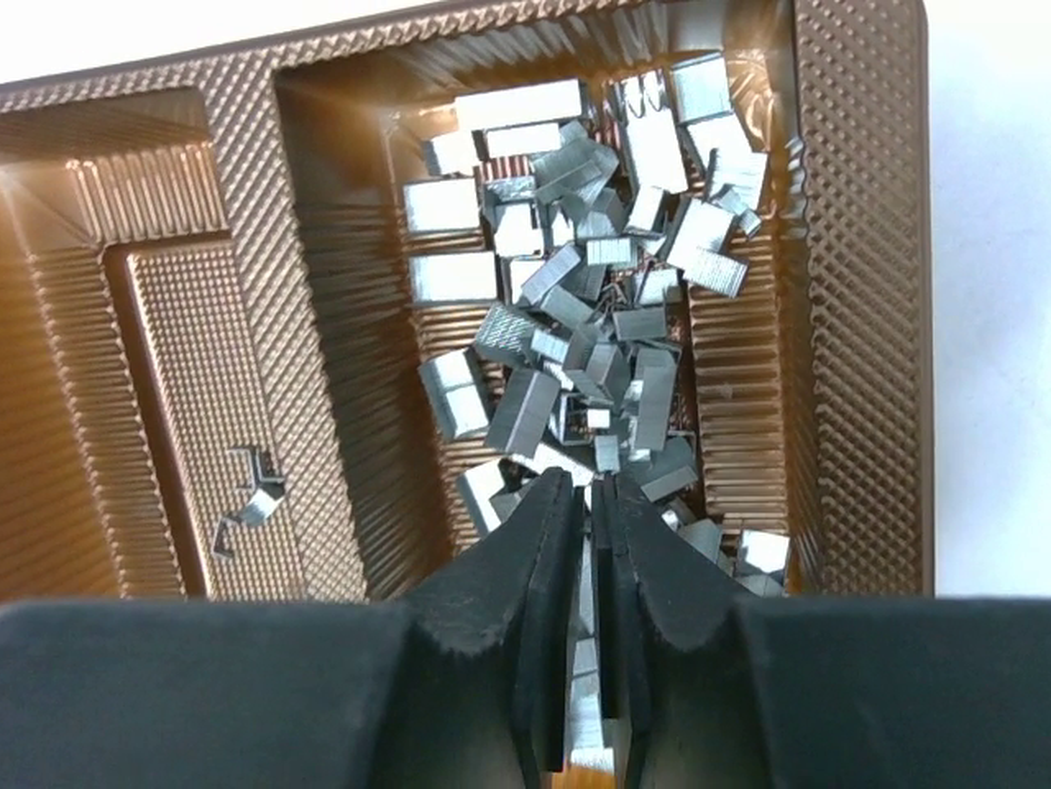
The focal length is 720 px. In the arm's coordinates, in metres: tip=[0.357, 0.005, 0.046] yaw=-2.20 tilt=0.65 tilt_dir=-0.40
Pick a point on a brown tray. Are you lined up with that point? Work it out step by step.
Brown tray: at (161, 316)
Going straight down, the gripper lands at: (608, 435)
Error right in the image ≈ -0.127 m
Error up in the image ≈ 0.027 m
Image right, in the arm's axes = (cos(yaw), sin(yaw)) = (cos(-2.20), sin(-2.20)) = (-0.589, -0.808)
Image up, in the arm's axes = (-sin(yaw), cos(yaw)) = (0.808, -0.589)
Move = error right * image right + error up * image up = -0.127 * (-0.589, -0.808) + 0.027 * (0.808, -0.589) = (0.097, 0.087) m
Goal = tip + move = (0.357, 0.005) + (0.097, 0.087) = (0.454, 0.092) m
Length of the move = sqrt(0.097^2 + 0.087^2) = 0.130 m
Lined up (within 0.02 m)? 0.130 >= 0.02, so no
